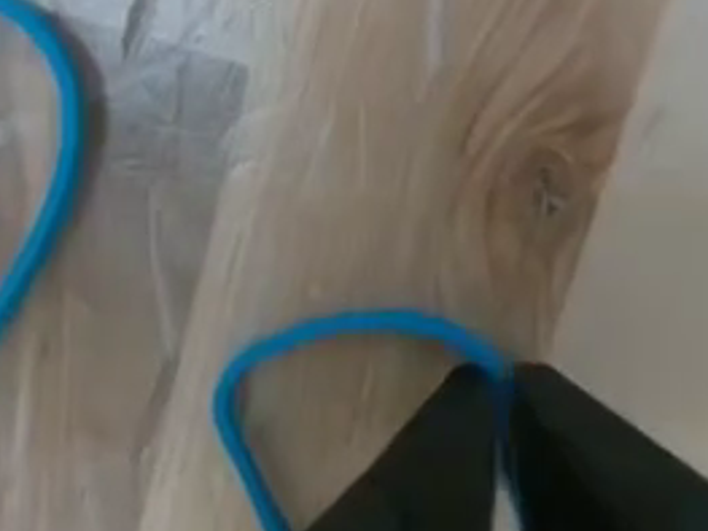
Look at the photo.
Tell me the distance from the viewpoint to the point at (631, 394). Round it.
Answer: approximately 9 centimetres
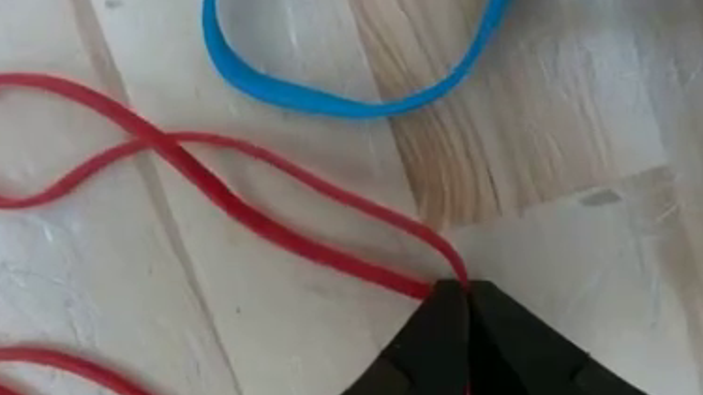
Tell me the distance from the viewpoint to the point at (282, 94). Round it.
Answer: approximately 10 centimetres
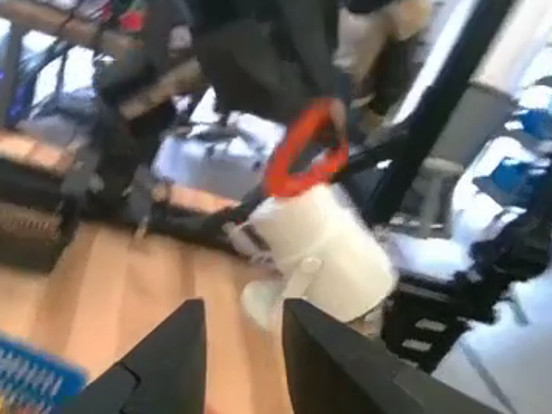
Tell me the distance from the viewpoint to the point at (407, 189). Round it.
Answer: approximately 71 centimetres
